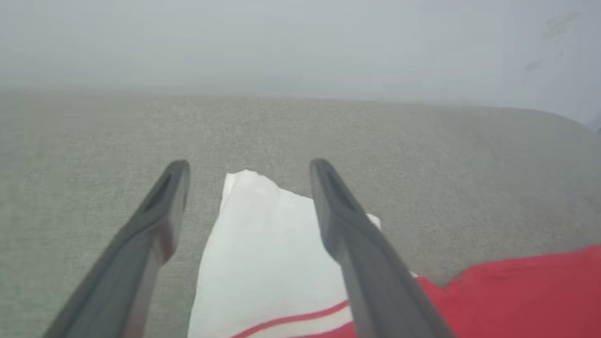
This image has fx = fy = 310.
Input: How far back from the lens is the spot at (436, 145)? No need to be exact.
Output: 39 cm
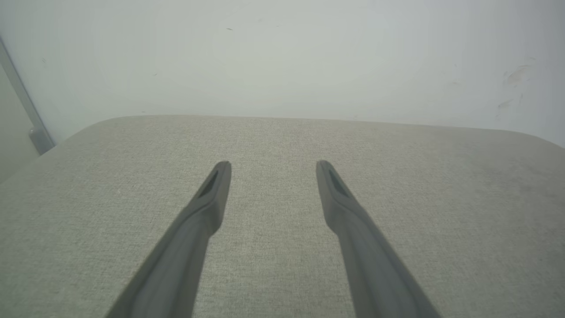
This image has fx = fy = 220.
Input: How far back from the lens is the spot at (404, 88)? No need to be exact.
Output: 63 cm
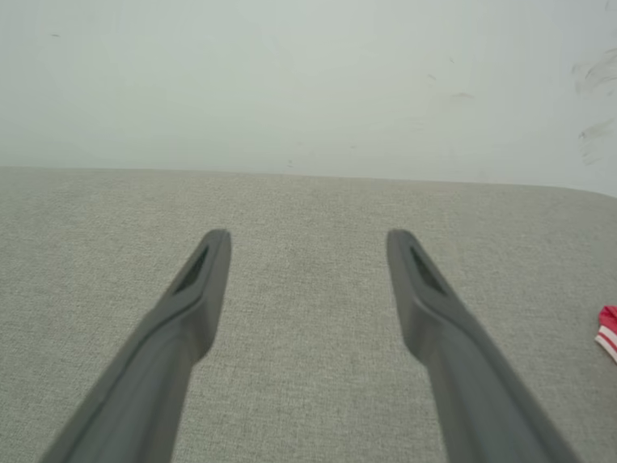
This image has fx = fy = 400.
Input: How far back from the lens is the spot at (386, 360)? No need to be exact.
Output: 27 cm
